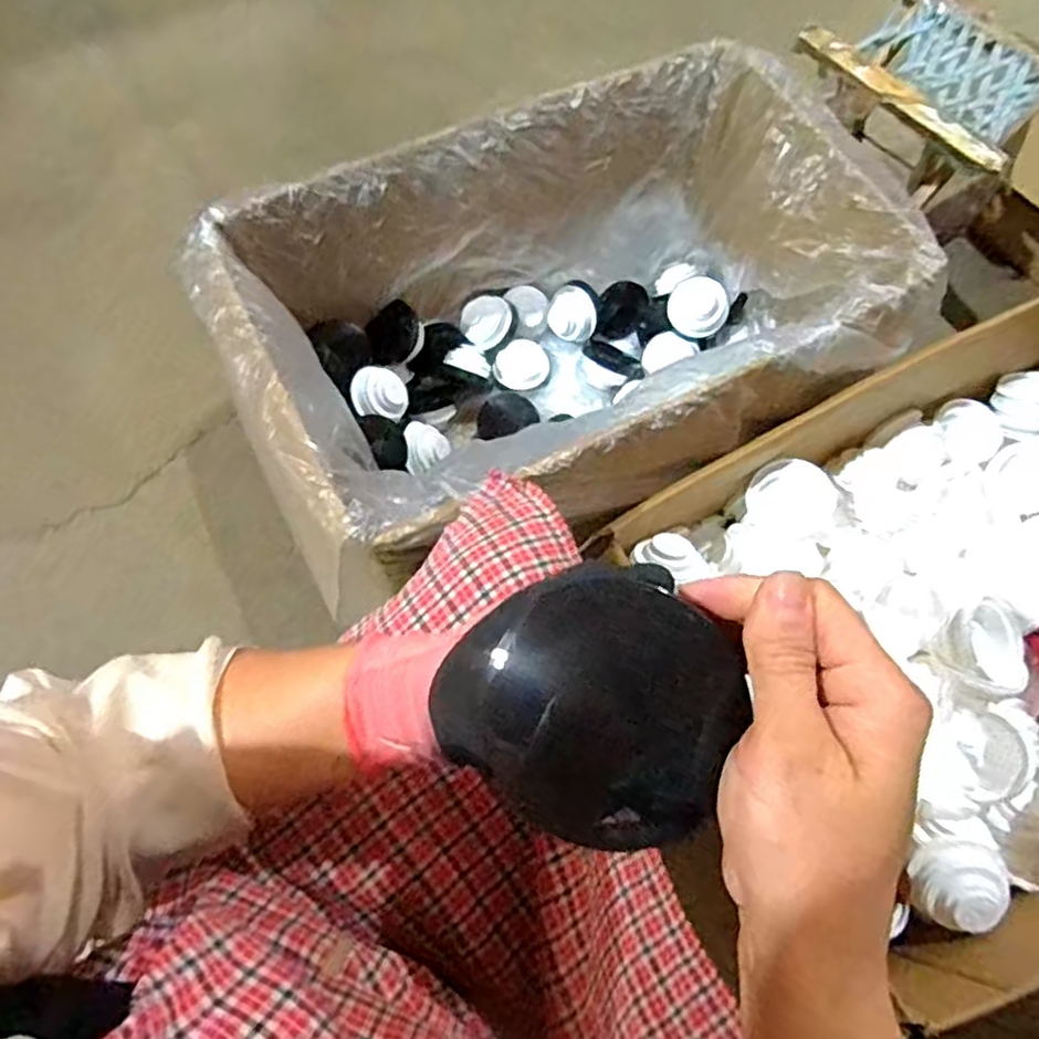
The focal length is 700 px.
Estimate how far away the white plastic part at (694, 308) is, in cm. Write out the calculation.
Opposite edges: (698, 275), (698, 340)
True span ≈ 9.1 cm
Span in the image = 340 − 275 = 65 px
Depth = focal length × true span / span in the image = 700 × 9.1 / 65 = 98.0 cm
